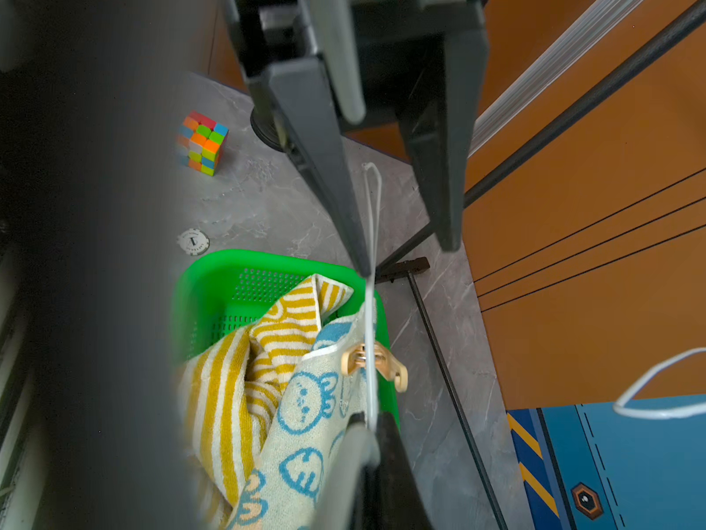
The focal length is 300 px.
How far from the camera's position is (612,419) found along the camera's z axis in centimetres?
46.6

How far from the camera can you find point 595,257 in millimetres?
512

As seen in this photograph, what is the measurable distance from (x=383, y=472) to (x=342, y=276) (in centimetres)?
36.2

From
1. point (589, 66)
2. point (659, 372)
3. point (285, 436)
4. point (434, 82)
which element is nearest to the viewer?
point (434, 82)

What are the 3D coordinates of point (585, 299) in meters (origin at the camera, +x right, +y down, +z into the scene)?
(0.427, 0.059, 0.517)

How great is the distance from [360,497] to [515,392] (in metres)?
0.675

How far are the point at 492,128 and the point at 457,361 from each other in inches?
21.53

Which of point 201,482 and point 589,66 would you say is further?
point 589,66

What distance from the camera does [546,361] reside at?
564 millimetres

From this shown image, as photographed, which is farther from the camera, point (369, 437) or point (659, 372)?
point (659, 372)

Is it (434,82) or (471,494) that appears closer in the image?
(434,82)

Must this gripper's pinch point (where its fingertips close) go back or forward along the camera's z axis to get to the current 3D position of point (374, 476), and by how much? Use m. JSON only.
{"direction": "back", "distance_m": 0.023}

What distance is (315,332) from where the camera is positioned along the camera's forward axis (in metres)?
0.360

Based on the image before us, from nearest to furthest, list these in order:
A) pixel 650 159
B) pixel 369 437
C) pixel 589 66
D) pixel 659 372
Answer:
pixel 369 437 → pixel 659 372 → pixel 650 159 → pixel 589 66

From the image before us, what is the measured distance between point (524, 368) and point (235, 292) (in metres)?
0.575

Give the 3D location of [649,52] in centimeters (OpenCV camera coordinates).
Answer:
(24.7, -16.5, 22.7)

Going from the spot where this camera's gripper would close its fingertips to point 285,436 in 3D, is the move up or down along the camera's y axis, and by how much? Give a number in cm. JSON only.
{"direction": "down", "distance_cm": 5.8}

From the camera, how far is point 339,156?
11.0cm

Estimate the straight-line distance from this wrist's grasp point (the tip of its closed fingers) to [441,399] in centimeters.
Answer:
51.8

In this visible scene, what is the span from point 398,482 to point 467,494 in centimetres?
57.1

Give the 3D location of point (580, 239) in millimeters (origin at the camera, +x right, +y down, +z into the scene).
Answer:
(434, -46, 535)

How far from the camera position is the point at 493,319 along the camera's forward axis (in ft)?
2.220

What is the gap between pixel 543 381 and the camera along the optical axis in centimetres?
56.4

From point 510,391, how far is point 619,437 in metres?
0.189

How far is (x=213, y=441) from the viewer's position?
263 millimetres

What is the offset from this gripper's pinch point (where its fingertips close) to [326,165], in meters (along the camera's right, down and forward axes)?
(-0.016, -0.083, 0.013)

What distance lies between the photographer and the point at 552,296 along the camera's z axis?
57.0cm
